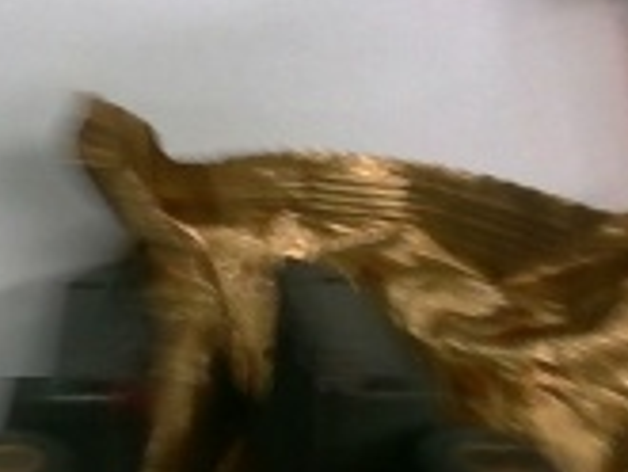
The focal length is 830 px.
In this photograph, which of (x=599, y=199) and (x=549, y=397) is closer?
(x=549, y=397)

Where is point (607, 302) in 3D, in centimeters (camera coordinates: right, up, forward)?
(3.1, -0.8, 10.0)

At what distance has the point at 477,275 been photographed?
10.1 cm

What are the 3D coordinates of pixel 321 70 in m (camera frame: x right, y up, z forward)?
(0.000, 0.026, 0.135)

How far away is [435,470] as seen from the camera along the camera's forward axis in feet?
0.228

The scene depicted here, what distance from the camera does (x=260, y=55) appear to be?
0.133 meters

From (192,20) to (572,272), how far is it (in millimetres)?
68

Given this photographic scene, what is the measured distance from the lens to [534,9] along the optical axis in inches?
5.88

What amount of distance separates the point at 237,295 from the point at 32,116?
0.163ft

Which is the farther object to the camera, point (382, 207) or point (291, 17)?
point (291, 17)

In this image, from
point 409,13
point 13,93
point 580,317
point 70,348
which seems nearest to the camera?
point 70,348

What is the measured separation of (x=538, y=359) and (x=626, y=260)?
17mm

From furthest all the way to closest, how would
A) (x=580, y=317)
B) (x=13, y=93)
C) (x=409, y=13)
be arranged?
1. (x=409, y=13)
2. (x=13, y=93)
3. (x=580, y=317)

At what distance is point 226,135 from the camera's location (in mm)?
127

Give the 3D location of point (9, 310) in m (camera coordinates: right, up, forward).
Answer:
(-0.042, -0.010, 0.108)

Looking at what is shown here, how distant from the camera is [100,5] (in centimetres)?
12.9

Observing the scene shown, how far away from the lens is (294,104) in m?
0.132

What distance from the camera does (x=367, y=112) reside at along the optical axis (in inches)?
5.28

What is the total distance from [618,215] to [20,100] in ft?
0.265

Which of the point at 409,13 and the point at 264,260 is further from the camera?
the point at 409,13

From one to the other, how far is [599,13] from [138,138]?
0.294 ft

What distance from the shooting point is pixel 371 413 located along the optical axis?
0.074 meters
